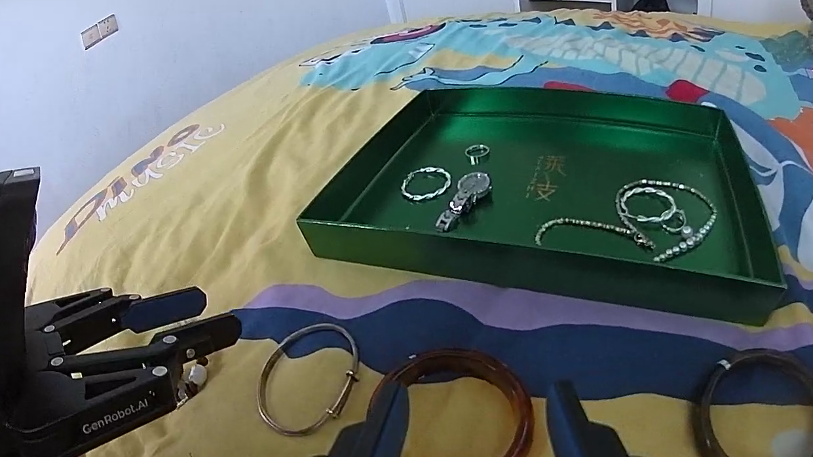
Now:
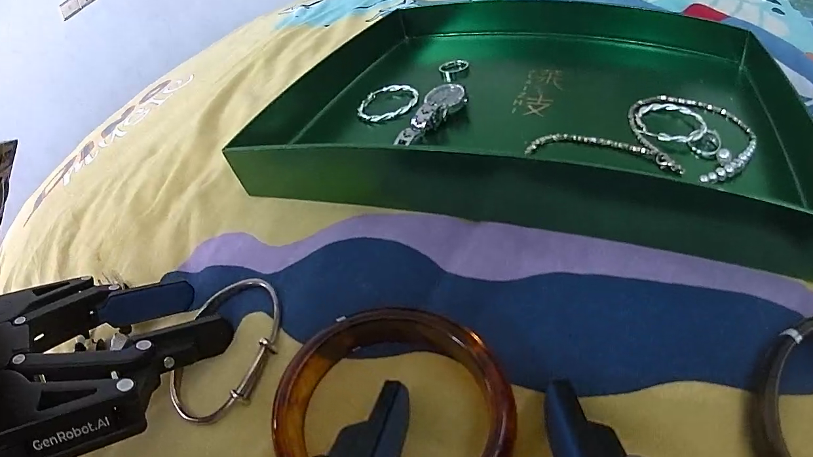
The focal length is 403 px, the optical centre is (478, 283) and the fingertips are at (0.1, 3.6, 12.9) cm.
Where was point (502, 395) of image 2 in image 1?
[524, 404]
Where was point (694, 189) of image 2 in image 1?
[659, 268]
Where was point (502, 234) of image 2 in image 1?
[522, 297]
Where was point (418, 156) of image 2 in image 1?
[459, 241]
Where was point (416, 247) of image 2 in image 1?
[460, 306]
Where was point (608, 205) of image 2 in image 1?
[595, 279]
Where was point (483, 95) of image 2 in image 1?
[502, 178]
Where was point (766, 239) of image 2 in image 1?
[712, 297]
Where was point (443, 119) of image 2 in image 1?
[474, 203]
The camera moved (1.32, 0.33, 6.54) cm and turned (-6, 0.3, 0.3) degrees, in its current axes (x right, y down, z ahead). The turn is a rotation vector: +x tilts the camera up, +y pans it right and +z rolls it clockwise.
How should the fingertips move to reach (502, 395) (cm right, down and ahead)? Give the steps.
Match in image 1: (524, 404)
Lens distortion: too large to triangulate
Estimated depth ≈ 11.0 cm
Right of the camera = (x − centre x) × depth / focal length = (502 − 478) × 11.0 / 403 = 0.7 cm
Down from the camera = (y − centre y) × depth / focal length = (395 − 283) × 11.0 / 403 = 3.1 cm
From the fingertips = (right, down, depth) − fingertips = (0.7, 3.1, 11.0) − (0.1, 3.6, 12.9) = (0.6, -0.5, -1.9) cm
Between the fingers? yes
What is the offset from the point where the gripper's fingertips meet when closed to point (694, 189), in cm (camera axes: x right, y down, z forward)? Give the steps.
Match in image 1: (659, 268)
Lens distortion: too large to triangulate
Estimated depth ≈ 11.5 cm
Right of the camera ≈ 7.0 cm
Down from the camera ≈ -3.1 cm
From the fingertips = (right, down, depth) − fingertips = (7.0, -3.1, 11.5) − (0.1, 3.6, 12.9) = (6.9, -6.7, -1.4) cm
Between the fingers? no
